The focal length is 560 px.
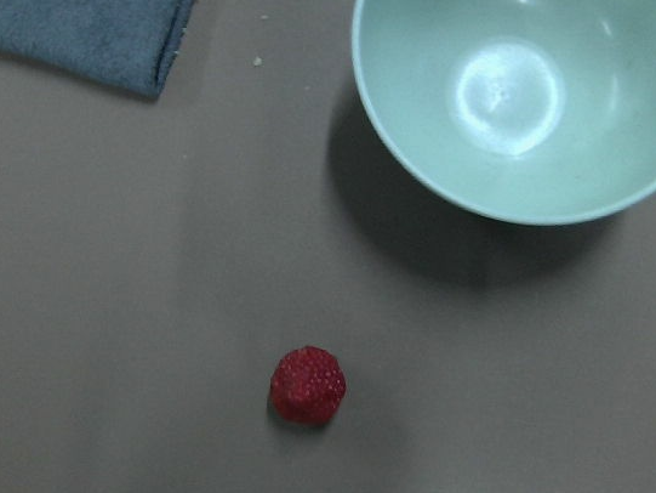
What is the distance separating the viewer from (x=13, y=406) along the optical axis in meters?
0.254

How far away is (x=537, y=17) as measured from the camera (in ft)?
0.806

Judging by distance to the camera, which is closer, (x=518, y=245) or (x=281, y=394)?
(x=281, y=394)

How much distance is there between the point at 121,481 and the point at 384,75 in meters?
0.206

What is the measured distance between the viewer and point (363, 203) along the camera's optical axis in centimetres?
25.2

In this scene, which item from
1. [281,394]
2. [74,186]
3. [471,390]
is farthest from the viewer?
[74,186]

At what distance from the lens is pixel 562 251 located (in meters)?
0.243

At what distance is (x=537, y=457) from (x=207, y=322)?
155mm

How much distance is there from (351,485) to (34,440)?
142mm

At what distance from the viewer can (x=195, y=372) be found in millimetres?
250

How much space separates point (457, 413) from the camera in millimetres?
240

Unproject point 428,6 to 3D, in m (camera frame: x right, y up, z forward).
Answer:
(0.042, 0.101, 0.237)

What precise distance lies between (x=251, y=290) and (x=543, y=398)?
13.6 centimetres

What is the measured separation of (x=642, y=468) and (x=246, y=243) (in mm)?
196

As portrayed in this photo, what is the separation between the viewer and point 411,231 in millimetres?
249

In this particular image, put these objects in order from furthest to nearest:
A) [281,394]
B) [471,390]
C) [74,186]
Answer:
[74,186]
[471,390]
[281,394]

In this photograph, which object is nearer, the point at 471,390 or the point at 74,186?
the point at 471,390

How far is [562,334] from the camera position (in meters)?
0.240

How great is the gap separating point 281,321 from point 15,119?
0.157 meters

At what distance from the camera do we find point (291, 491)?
242mm

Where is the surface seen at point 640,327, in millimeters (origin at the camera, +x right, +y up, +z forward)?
(135, -35, 238)

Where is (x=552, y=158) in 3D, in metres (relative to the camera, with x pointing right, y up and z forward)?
(0.094, 0.037, 0.234)
